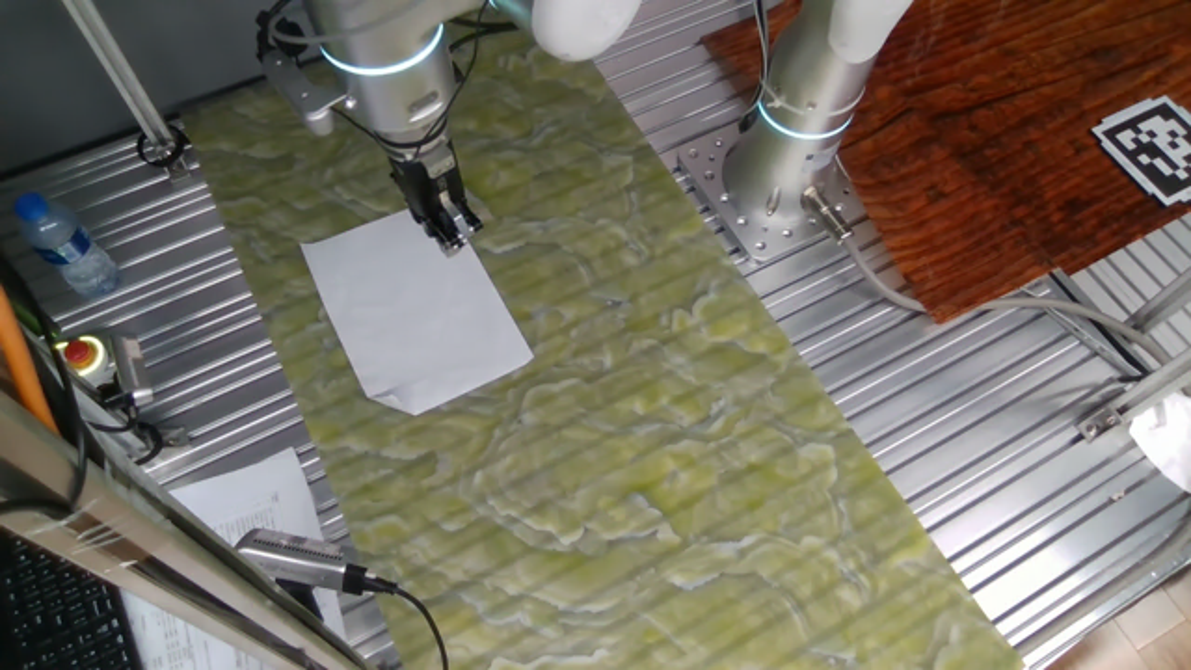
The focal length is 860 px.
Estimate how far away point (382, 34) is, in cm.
64.0
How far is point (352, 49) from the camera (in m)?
0.650
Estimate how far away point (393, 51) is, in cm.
65.7
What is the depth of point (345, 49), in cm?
65.2
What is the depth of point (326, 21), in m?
0.632
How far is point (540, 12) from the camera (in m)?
0.599
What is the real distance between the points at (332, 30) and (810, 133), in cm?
63.7
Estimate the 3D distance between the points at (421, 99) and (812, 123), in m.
0.542
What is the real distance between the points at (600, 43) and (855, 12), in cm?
38.0
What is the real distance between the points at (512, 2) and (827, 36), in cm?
45.9
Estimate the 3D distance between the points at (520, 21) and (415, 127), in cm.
15.5
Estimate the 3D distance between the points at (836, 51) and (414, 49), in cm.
50.7
